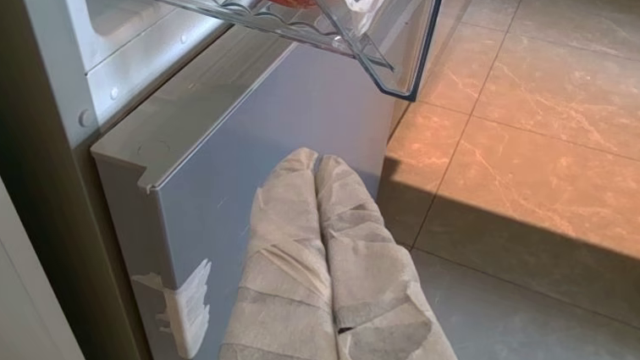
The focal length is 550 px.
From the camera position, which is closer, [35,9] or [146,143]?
[35,9]

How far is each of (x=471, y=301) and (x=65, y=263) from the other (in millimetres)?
1000

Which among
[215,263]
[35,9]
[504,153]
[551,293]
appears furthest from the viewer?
[504,153]

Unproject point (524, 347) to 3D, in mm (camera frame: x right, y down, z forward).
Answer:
(406, 339, 1158)

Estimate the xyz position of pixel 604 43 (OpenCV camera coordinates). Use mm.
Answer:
(972, -471, 2060)

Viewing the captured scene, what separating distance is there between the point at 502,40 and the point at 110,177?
1940 mm

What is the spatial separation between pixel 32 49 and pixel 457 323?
107.4 centimetres

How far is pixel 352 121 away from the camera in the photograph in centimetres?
69.7

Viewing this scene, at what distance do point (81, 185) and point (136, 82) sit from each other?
0.079 meters

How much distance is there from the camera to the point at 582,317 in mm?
1225

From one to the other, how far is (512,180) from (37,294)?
1.352m

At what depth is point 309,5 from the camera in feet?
1.127

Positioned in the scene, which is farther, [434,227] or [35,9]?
[434,227]

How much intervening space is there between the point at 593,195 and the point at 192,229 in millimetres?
1378

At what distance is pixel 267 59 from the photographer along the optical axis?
419mm

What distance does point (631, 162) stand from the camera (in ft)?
5.283

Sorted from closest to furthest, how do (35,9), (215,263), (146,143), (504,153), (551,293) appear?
(35,9) < (146,143) < (215,263) < (551,293) < (504,153)

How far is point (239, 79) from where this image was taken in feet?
1.298

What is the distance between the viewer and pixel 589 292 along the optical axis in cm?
127.2

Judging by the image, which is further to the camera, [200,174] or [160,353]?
[160,353]

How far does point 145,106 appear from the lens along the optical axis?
0.360m

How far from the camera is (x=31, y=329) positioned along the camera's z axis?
1.196ft

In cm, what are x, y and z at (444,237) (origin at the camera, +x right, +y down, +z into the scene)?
(28.7, 13.7, 135.7)
